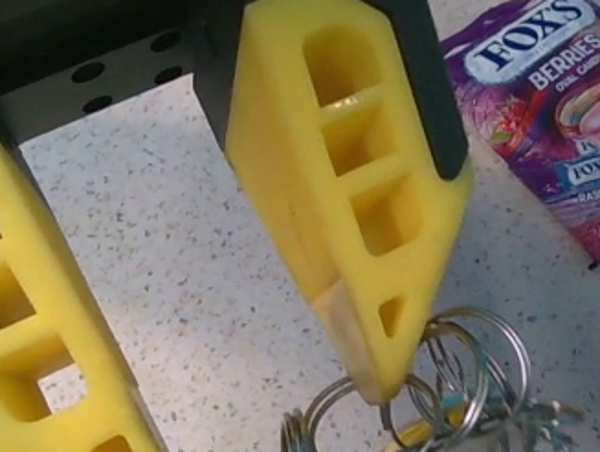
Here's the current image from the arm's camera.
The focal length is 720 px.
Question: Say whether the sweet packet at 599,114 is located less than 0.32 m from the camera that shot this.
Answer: No.

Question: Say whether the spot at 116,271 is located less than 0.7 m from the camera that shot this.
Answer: Yes.

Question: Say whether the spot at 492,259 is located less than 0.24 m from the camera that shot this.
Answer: No.

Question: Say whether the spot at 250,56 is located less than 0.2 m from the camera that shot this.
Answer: Yes.

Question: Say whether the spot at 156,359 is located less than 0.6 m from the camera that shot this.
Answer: Yes.

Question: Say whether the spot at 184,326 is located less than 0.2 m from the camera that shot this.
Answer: No.

